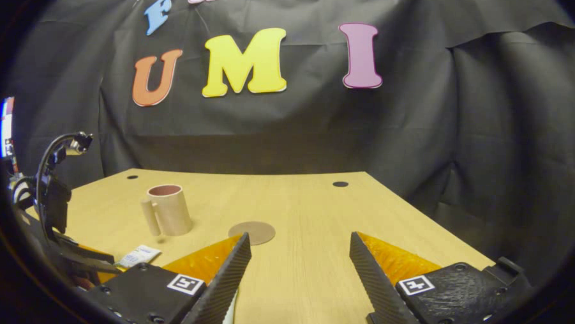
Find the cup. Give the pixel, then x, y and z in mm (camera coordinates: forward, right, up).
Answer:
(169, 209), at (317, -214, -101)

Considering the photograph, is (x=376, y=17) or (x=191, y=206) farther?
(x=376, y=17)

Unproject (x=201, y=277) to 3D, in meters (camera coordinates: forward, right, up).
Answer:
(0.087, -0.048, -0.072)

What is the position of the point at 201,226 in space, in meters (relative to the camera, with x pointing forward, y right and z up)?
(0.388, -0.182, -0.157)

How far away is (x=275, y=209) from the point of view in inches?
19.11

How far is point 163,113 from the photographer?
0.802 metres

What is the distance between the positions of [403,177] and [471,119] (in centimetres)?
37.7

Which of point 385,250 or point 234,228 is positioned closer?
point 385,250

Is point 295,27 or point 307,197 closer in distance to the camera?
point 307,197

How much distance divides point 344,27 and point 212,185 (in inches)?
32.47

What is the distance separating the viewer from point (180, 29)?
2.463 feet

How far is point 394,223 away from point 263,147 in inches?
22.15

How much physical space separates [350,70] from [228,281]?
2.463 ft

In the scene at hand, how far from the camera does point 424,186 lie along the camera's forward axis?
26.27 inches

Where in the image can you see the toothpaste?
(139, 255)

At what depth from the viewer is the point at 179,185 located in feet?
2.179

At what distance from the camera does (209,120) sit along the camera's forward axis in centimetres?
78.4

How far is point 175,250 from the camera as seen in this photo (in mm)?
287

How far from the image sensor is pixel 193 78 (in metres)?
0.768
